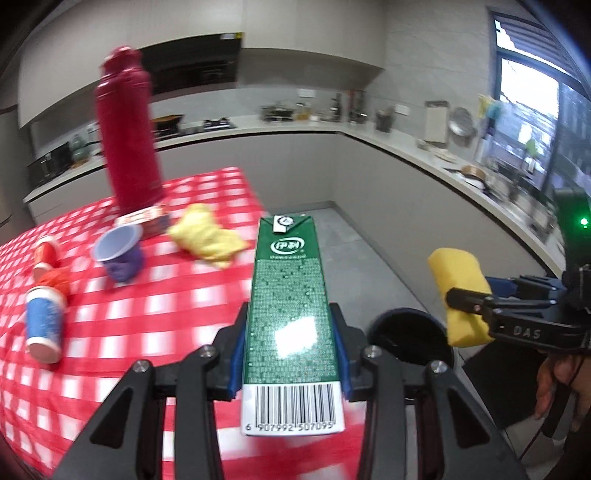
The segment joining the tall red flask seen at column 127, row 133 and the crumpled yellow cloth seen at column 207, row 236 has a length of 28.2cm.
Side to side, the width of the crumpled yellow cloth seen at column 207, row 236 is about 6.1cm.
Measured from the camera, the closer of the green milk carton seen at column 290, row 314 and the tall red flask seen at column 127, row 133 is the green milk carton.
The distance of the green milk carton seen at column 290, row 314 from the purple cup seen at column 120, row 253 is about 26.4cm.
